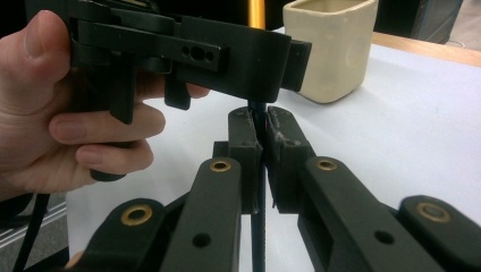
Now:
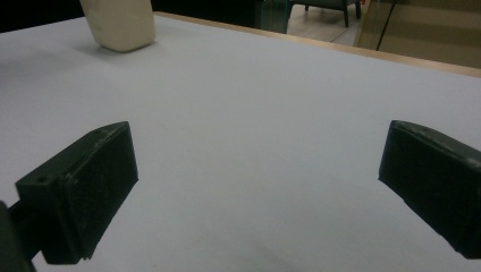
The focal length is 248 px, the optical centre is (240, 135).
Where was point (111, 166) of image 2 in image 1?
on the gripper
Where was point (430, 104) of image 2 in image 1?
out of view
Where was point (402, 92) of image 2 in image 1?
out of view
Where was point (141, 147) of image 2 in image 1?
out of view
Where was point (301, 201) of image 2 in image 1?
out of view
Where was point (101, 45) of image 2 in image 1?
hidden
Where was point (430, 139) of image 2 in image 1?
on the gripper
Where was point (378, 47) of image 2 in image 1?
out of view
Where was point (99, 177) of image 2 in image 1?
on the gripper
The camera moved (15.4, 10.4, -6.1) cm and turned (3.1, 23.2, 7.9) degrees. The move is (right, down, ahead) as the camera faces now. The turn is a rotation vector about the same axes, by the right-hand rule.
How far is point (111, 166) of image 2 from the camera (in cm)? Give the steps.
Match in image 1: it moves with the camera, so can't triangulate
Depth ~ 7.4 cm
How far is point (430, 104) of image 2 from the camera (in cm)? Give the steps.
Match in image 1: out of view, so can't triangulate
Depth ~ 25.8 cm
